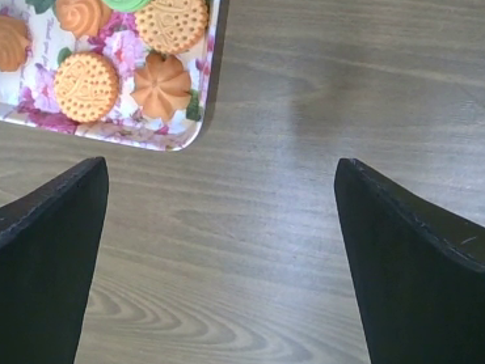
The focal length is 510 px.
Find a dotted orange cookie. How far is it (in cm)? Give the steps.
Pixel: (87, 84)
Opposite edges: (87, 53), (87, 122)
Apparent size = 122 − 53 = 69 px
Physical size ≈ 4.7 cm
Distance from the camera = focal length × physical size ÷ apparent size = 510 × 4.7 ÷ 69 = 34.7 cm
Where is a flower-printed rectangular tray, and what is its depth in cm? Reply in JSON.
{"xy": [13, 97], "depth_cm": 38.0}
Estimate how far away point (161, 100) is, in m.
0.331
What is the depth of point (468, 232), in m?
0.090
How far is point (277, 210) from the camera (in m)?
0.328
